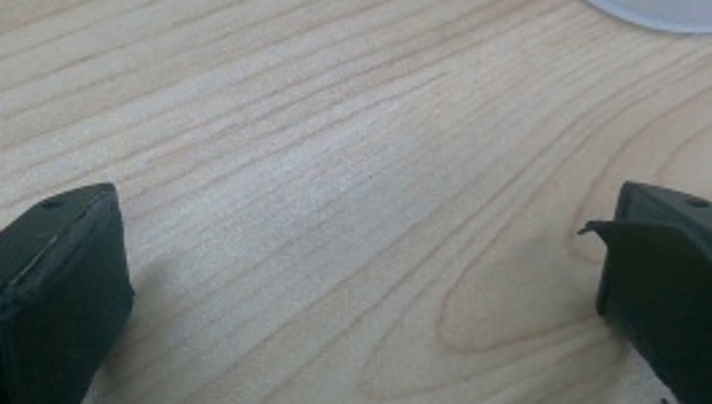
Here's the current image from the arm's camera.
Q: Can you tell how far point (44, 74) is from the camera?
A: about 11.8 cm
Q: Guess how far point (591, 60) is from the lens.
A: about 12.8 cm
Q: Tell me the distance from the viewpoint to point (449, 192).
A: about 11.2 cm
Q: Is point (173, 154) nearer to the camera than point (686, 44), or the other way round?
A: point (173, 154)
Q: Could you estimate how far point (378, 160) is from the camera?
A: about 11.4 cm
